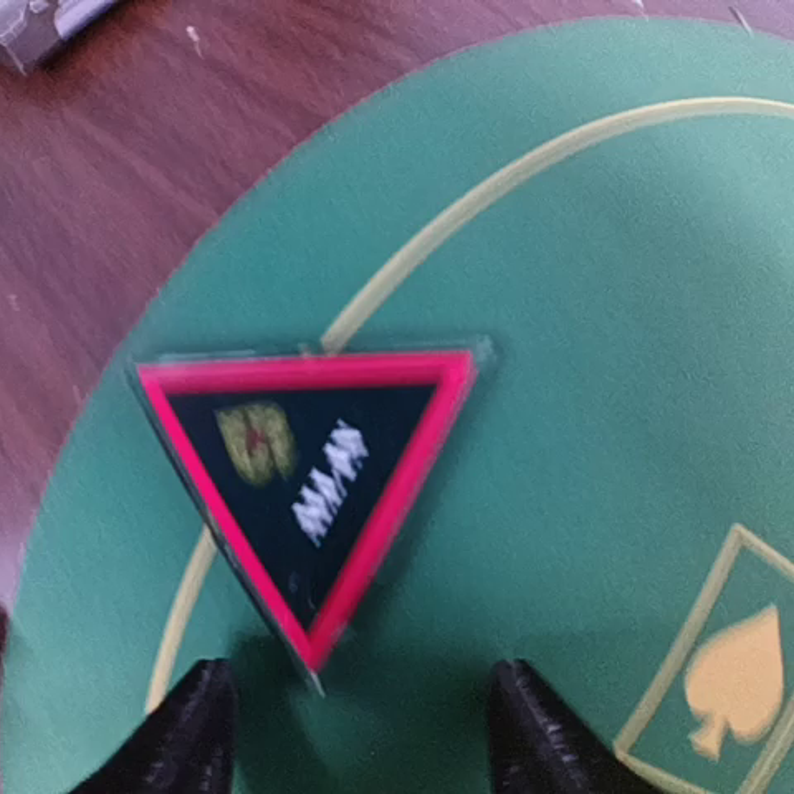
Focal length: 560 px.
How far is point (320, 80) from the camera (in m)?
0.13
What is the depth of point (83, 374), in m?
0.11
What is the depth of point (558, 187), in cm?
11.7
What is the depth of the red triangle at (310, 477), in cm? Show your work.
Actual size ~ 5.4 cm
Endpoints: (306, 356), (317, 669)
Size in pixels = sqrt((317 - 306)**2 + (669 - 356)**2) = 313 px
Depth = focal length * actual size / size in pixels = 560 * 5.4 / 313 = 9.7 cm
